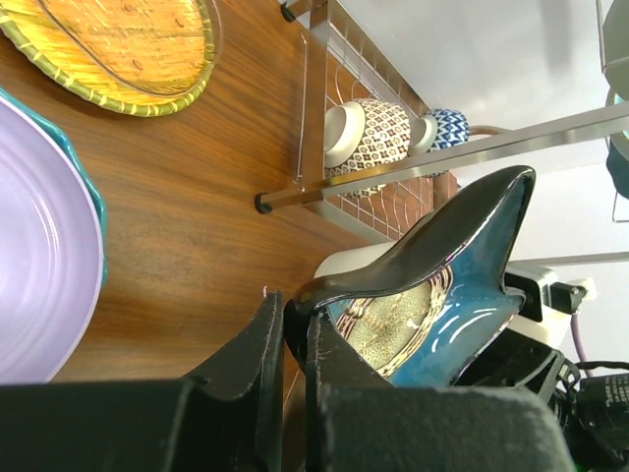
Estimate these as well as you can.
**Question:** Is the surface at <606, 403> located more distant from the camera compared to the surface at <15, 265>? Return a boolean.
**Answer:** True

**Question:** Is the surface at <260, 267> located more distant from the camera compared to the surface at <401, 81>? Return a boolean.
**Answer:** False

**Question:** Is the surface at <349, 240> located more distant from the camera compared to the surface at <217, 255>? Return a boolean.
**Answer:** True

